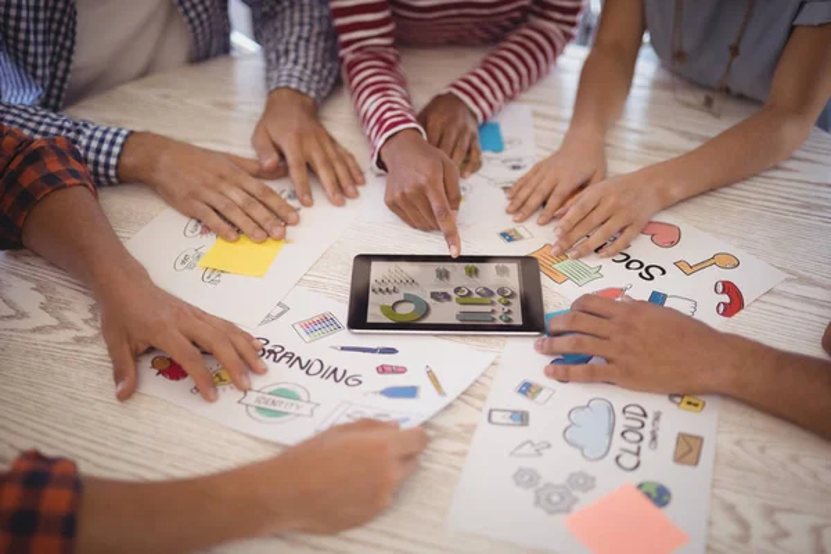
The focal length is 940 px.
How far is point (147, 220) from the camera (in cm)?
106.5
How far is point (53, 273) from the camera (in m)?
0.993
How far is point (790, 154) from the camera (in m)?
1.128
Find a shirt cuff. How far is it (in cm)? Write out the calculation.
Pixel: (104, 153)
Edge pixels: (100, 184), (107, 128)
Span in pixels = √((107 - 100)² + (184 - 128)²) = 56 px
Real span ≈ 6.6 cm
Distance from the camera = focal length × real span / span in pixels = 940 × 6.6 / 56 = 110.8 cm
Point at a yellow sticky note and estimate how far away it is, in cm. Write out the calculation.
Pixel: (243, 256)
Edge pixels: (200, 259), (279, 251)
Span in pixels = √((279 - 200)² + (259 - 251)²) = 79 px
Real span ≈ 8.5 cm
Distance from the camera = focal length × real span / span in pixels = 940 × 8.5 / 79 = 101.1 cm
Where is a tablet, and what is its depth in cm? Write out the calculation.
Pixel: (446, 295)
Edge pixels: (351, 292), (542, 297)
Span in pixels = √((542 - 351)² + (297 - 292)²) = 191 px
Real span ≈ 19.3 cm
Distance from the camera = focal length × real span / span in pixels = 940 × 19.3 / 191 = 95.0 cm
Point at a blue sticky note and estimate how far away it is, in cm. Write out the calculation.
Pixel: (565, 356)
Edge pixels: (549, 312), (575, 364)
Span in pixels = √((575 - 549)² + (364 - 312)²) = 58 px
Real span ≈ 5.6 cm
Distance from the camera = focal length × real span / span in pixels = 940 × 5.6 / 58 = 90.8 cm
